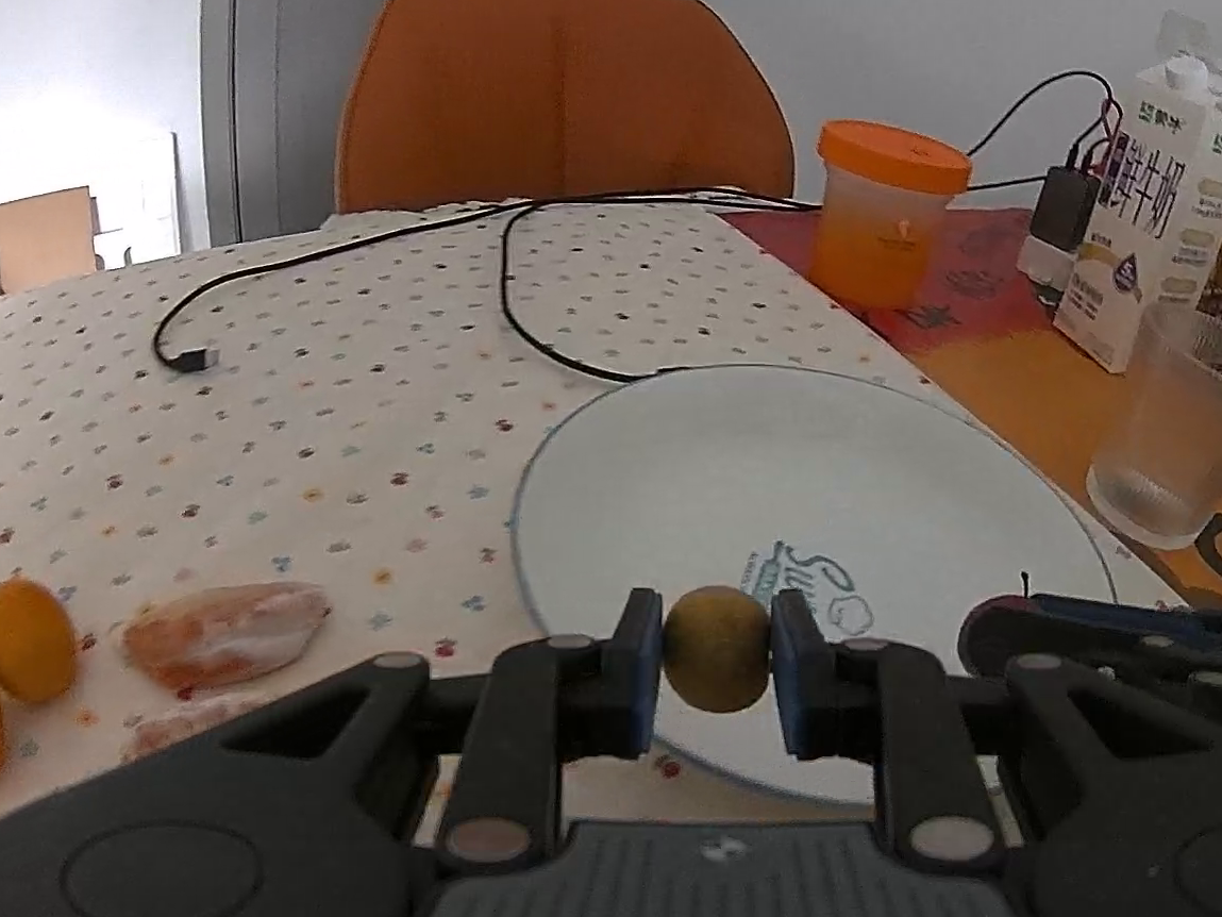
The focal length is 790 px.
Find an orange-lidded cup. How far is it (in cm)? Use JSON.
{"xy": [886, 211], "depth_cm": 47.7}
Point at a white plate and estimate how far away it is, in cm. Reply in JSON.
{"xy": [796, 455], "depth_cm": 32.6}
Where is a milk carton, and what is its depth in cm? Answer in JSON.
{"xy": [1162, 221], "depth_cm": 44.4}
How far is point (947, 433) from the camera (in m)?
0.33
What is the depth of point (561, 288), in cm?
44.6
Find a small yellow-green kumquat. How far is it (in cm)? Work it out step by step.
Location: (718, 649)
Edge pixels: (717, 586), (717, 713)
Apparent span = 713 - 586 = 127 px
True span ~ 2.3 cm
Distance = focal length * true span / apparent span = 790 * 2.3 / 127 = 14.3 cm
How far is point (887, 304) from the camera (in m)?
0.52
